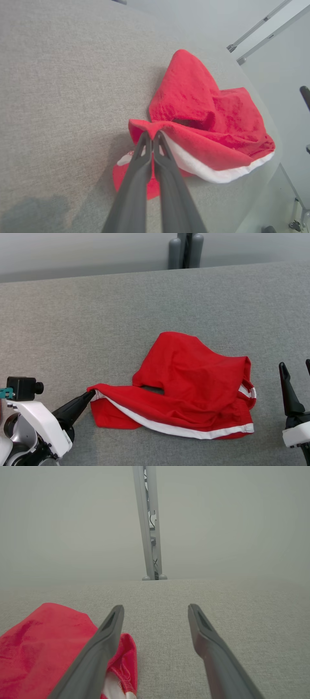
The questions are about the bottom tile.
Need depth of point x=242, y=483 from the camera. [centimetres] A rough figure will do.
Approx. 56 cm
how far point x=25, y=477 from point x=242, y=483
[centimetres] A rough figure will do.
Approx. 77 cm
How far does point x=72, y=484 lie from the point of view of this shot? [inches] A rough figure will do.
Approx. 23 in
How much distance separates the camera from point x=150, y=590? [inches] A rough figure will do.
Approx. 15 in
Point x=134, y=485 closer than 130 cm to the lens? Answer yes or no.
Yes
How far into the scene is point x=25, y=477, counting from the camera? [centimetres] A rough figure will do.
Approx. 58 cm
